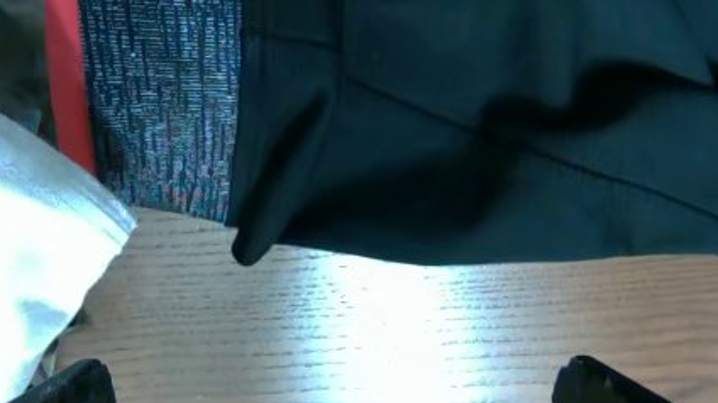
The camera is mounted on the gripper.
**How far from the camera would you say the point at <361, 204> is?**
8 inches.

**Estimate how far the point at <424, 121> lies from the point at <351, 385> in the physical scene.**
5 inches.

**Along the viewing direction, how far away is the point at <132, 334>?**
9 inches.

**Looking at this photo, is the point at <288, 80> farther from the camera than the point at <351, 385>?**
No.

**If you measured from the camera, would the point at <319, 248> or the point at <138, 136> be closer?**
The point at <138, 136>.

